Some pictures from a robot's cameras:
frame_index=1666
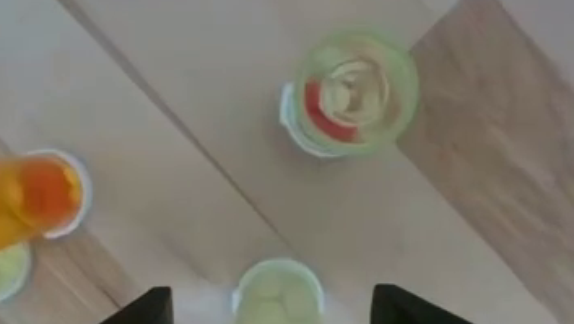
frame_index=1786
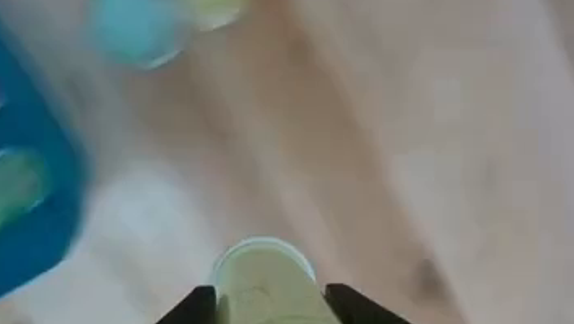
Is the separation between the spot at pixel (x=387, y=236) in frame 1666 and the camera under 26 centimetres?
yep
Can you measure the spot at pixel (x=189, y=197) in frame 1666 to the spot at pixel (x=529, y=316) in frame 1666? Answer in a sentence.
A string stretched from the spot at pixel (x=189, y=197) in frame 1666 to the spot at pixel (x=529, y=316) in frame 1666 would measure 10.8 centimetres.
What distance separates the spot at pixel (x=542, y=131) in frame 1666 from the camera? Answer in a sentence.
Looking through the camera, the spot at pixel (x=542, y=131) in frame 1666 is about 15.9 centimetres away.
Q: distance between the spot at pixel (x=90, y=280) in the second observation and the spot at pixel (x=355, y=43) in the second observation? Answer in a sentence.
The distance of the spot at pixel (x=90, y=280) in the second observation from the spot at pixel (x=355, y=43) in the second observation is about 15.4 centimetres.
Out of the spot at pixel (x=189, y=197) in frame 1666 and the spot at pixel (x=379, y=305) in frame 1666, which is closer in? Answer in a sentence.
Between the spot at pixel (x=189, y=197) in frame 1666 and the spot at pixel (x=379, y=305) in frame 1666, the one that comes first in depth is the spot at pixel (x=379, y=305) in frame 1666.
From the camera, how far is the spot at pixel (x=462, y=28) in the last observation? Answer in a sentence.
The spot at pixel (x=462, y=28) in the last observation has a depth from the camera of 23.2 centimetres.
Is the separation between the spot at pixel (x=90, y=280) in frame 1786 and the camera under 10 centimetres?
nope
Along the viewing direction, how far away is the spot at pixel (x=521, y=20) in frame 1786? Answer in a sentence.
The spot at pixel (x=521, y=20) in frame 1786 appears at a camera distance of 23.5 centimetres.
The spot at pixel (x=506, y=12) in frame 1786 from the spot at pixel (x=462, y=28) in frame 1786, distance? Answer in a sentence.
From the spot at pixel (x=506, y=12) in frame 1786 to the spot at pixel (x=462, y=28) in frame 1786 it is 1.9 centimetres.
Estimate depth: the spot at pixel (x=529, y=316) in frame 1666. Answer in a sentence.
The spot at pixel (x=529, y=316) in frame 1666 has a depth from the camera of 16.1 centimetres.
